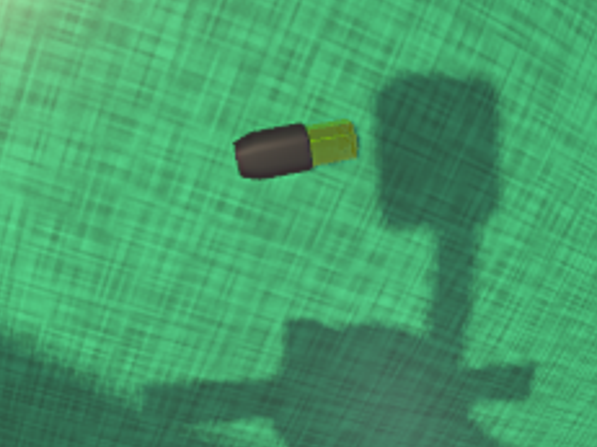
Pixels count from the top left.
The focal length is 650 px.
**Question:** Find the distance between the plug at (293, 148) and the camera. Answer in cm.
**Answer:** The depth is 19.8 cm.

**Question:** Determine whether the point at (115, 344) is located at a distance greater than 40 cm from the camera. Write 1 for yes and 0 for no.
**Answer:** 0

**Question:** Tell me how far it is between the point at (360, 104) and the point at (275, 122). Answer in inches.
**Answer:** I get 1.1 in.

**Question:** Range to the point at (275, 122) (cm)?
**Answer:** It's about 20.6 cm away.

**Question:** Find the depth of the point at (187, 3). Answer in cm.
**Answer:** Roughly 18.8 cm.

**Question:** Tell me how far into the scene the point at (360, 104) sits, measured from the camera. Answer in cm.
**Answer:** 21.0 cm from the camera.

